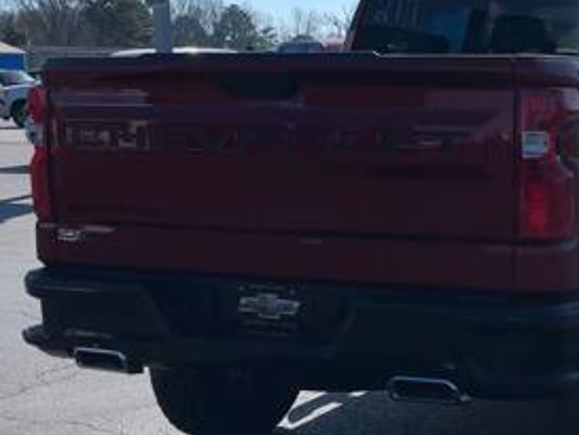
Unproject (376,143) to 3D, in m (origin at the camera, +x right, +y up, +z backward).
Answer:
(0.27, 0.23, -3.77)

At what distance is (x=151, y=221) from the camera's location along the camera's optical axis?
426 centimetres

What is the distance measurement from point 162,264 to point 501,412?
2302mm

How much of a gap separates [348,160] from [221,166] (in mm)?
484

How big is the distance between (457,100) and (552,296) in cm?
66

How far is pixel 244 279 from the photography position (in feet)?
13.4

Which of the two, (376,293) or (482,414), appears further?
(482,414)

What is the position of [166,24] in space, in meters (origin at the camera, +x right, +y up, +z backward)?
(-1.84, 2.91, -18.69)

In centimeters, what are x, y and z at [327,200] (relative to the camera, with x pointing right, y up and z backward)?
(12, 5, -389)

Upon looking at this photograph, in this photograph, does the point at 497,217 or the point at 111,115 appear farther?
the point at 111,115

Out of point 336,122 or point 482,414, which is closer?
point 336,122

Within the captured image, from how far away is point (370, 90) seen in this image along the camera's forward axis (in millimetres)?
3782

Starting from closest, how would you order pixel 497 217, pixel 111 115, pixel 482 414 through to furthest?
1. pixel 497 217
2. pixel 111 115
3. pixel 482 414

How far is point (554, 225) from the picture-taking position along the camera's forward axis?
3584mm

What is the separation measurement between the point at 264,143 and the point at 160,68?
488 mm

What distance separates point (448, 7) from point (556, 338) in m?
2.69

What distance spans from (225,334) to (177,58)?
0.95m

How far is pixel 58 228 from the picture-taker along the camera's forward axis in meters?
4.50

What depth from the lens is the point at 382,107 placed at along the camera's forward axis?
376 centimetres

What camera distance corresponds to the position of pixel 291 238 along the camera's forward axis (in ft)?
13.0

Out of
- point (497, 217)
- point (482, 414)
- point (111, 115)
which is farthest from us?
point (482, 414)

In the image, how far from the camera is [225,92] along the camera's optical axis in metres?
4.08

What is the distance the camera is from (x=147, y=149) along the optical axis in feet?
13.9
